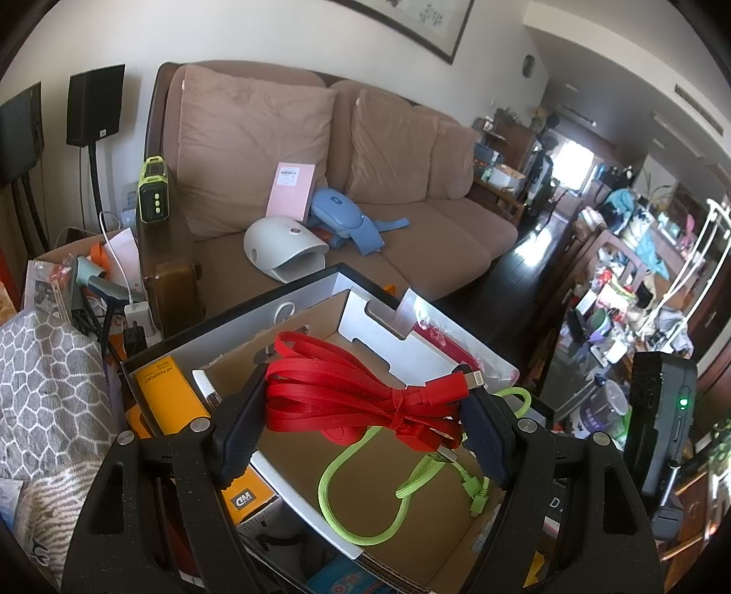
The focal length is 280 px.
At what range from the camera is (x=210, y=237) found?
2.261 ft

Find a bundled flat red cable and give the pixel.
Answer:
(361, 395)

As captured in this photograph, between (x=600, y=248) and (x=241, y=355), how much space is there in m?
1.61

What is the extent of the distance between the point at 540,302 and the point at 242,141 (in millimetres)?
1861

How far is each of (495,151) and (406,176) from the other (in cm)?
150.4

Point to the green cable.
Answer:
(324,493)

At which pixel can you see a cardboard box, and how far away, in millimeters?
[411, 517], 182 millimeters

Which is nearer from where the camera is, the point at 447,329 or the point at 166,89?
the point at 447,329

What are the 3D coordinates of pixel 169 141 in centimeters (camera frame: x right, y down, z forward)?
(-57.8, -45.9, 60.8)

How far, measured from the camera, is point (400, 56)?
110.0 cm

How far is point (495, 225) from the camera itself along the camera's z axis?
1483 millimetres

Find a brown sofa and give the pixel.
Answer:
[411,220]

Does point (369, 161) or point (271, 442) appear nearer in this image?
point (271, 442)

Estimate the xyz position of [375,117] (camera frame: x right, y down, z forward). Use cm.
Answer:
(5.4, -73.8, 101.3)

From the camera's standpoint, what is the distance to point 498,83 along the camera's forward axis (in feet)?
5.80

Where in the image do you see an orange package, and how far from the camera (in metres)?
(169, 395), 0.163 metres

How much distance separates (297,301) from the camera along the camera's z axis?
0.32 meters

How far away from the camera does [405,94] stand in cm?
131.1

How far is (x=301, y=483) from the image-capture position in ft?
0.62

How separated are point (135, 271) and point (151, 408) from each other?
1.804 ft

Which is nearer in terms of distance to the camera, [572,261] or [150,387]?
[150,387]

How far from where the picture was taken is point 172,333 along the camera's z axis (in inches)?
15.27
